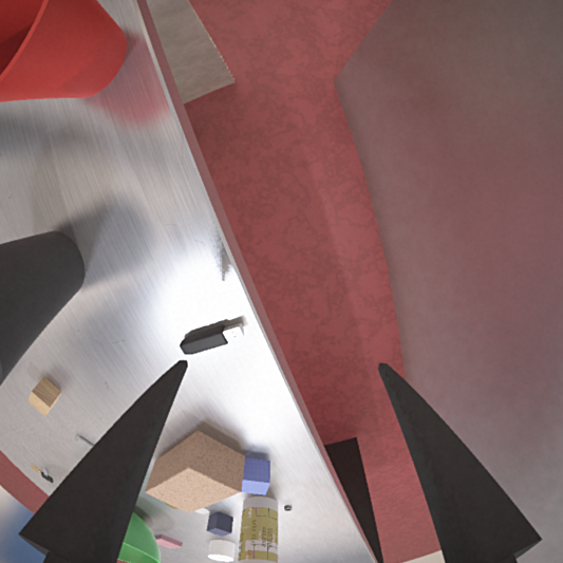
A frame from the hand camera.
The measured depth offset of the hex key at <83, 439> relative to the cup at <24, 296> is 0.143 m.
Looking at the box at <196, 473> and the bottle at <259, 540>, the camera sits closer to the box.
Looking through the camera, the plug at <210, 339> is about 0.191 m away.
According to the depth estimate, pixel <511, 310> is 0.297 m from the camera.
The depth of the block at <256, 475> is 0.240 m.
